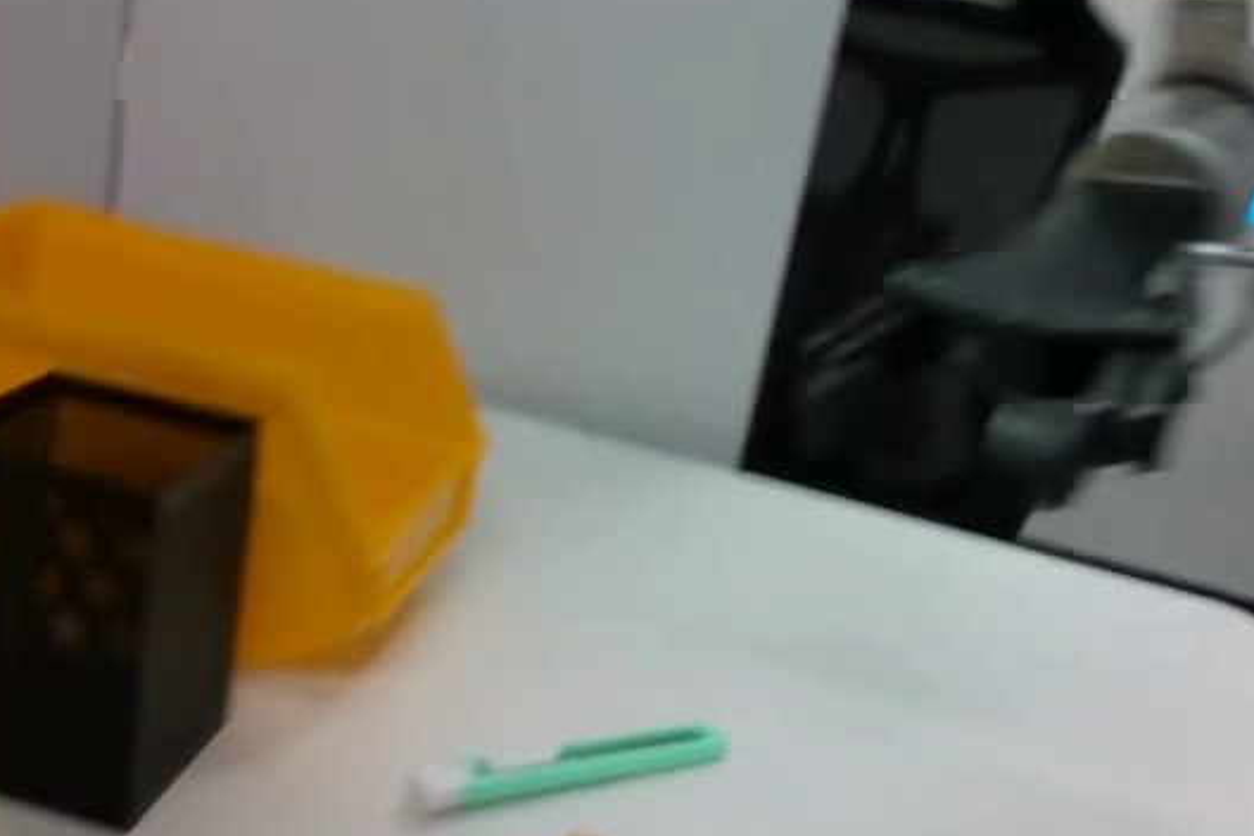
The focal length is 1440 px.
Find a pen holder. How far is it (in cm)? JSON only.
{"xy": [86, 507], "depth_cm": 38.7}
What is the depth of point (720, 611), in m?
0.630
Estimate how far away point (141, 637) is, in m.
0.397
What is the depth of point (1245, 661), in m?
0.688
